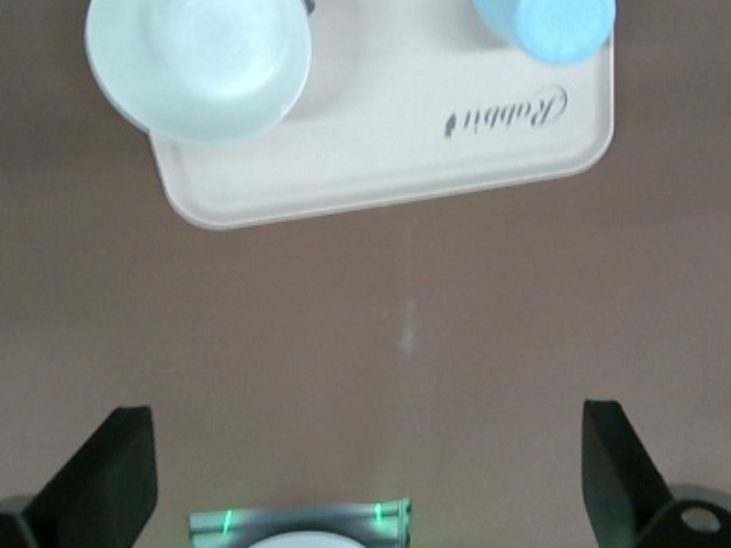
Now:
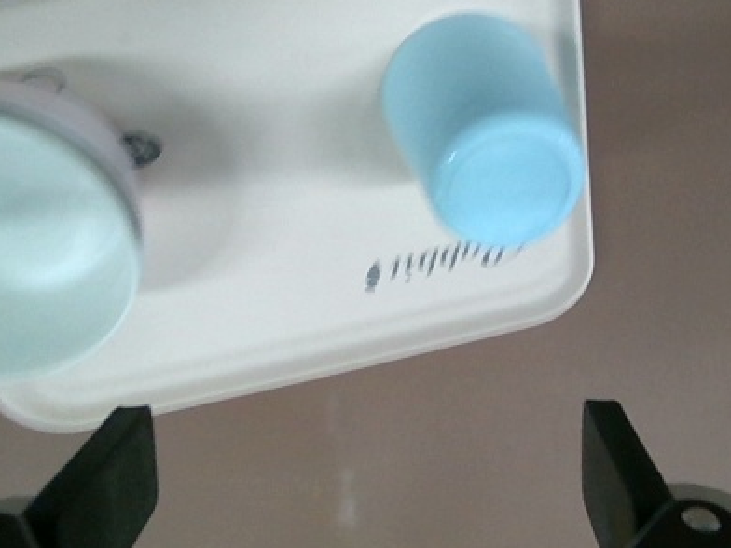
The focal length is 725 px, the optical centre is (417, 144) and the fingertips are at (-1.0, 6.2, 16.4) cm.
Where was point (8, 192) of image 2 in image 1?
[214, 23]
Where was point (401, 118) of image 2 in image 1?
out of view
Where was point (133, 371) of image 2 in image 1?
[267, 187]
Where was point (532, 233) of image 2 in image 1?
[578, 54]
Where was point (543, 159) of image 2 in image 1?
out of view
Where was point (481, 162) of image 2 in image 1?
out of view
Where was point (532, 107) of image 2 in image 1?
out of view
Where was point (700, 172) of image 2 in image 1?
[695, 65]
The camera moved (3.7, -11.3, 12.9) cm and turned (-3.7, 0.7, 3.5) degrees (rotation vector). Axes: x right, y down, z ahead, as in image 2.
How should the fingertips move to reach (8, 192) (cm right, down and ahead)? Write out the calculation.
Match in image 1: (214, 23)
Lens distortion: small
With the camera's turn undone = (214, 23) rotated by (3.7, -0.7, -3.5) degrees = (193, -13)
Shift in y = -13 - 192 = -205 px
Pixels from centre = -13 - 144 = -157 px
Depth = (focal length * move down - pixels from centre * move ahead) / shift = (725 * (-11.3) - (-157) * 12.9) / (-205) = (-8192.5 - (-2025.3)) / (-205) = -6167.2 / (-205) = 30.1 cm
Right of the camera: about -17.2 cm
Down from the camera: about 2.0 cm
Offset = (right, down, depth) - fingertips = (-17.2, 2.0, 30.1) - (-1.0, 6.2, 16.4) = (-16.2, -4.2, 13.7) cm
Between the fingers? no
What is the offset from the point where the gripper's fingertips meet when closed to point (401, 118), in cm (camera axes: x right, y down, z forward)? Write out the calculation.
Match in image 1: out of view, so can't triangulate
Estimated depth: about 29.1 cm
Right of the camera = (x - centre x) * depth / focal length = (401 - 417) * 29.1 / 725 = -0.6 cm
Down from the camera = (y - centre y) * depth / focal length = (118 - 144) * 29.1 / 725 = -1.0 cm
Offset = (right, down, depth) - fingertips = (-0.6, -1.0, 29.1) - (-1.0, 6.2, 16.4) = (0.4, -7.2, 12.7) cm
Between the fingers? no
